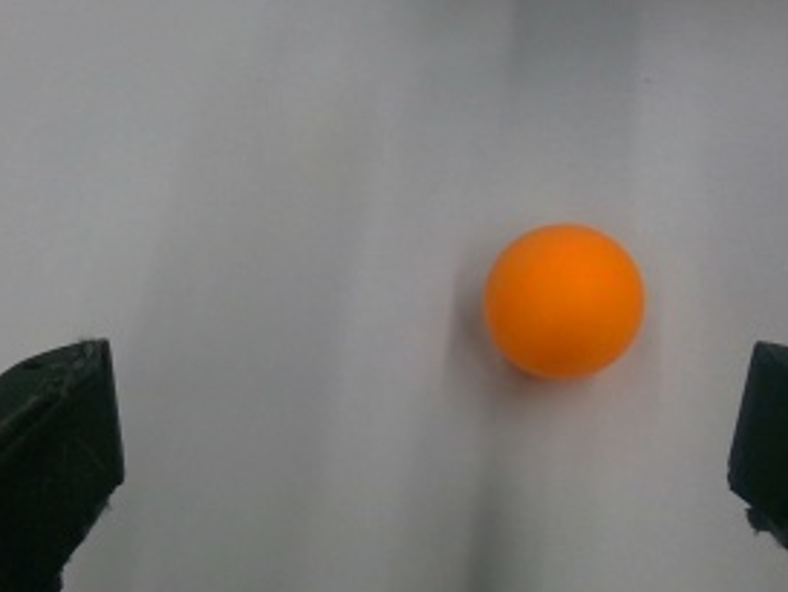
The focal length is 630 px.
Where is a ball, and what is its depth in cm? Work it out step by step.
Pixel: (561, 301)
Opposite edges: (483, 301), (645, 301)
Size in pixels = 645 - 483 = 162 px
Real size ≈ 3.9 cm
Distance = focal length · real size / size in pixels = 630 · 3.9 / 162 = 15.2 cm
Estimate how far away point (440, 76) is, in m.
0.22
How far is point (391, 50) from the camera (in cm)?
22.7
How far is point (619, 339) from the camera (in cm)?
15.3
